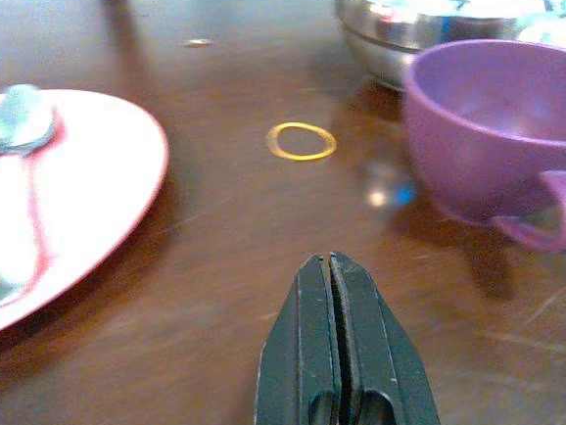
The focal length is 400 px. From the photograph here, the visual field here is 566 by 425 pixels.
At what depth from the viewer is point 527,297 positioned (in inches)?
6.88

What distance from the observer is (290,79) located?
13.23 inches

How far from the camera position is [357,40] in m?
0.28

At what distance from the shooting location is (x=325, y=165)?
0.813 ft

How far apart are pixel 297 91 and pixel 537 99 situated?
0.17 meters

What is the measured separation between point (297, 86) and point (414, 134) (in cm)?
16.1

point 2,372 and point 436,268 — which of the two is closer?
point 2,372

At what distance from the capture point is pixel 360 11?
26.9 cm

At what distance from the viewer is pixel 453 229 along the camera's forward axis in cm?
20.6

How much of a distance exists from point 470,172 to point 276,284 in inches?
3.92

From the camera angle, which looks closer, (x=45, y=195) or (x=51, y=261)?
(x=51, y=261)

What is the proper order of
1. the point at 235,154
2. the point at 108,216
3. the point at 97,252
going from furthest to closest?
the point at 235,154 → the point at 108,216 → the point at 97,252

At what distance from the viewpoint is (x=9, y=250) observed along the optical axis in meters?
0.19

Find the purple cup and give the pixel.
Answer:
(499, 132)

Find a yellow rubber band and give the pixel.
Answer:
(301, 140)

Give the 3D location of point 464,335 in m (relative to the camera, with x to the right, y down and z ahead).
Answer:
(0.077, 0.052, 0.162)

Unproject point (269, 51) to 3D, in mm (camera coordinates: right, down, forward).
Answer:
(-13, -158, 383)

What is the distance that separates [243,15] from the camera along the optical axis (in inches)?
18.07

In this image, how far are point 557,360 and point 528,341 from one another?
1.2cm
